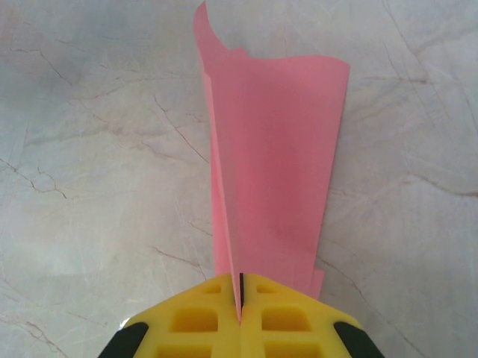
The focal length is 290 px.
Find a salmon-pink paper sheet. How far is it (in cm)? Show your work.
Position in the image: (276, 107)
Endpoints: (211, 161), (333, 151)
Apparent size = √((333 − 211)² + (161 − 151)²) = 122 px
Real size ≈ 5.8 cm
Depth = focal length × real size ÷ apparent size = 290 × 5.8 ÷ 122 = 13.8 cm
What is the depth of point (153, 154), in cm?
16.0
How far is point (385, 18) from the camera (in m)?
0.147
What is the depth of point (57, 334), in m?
0.141
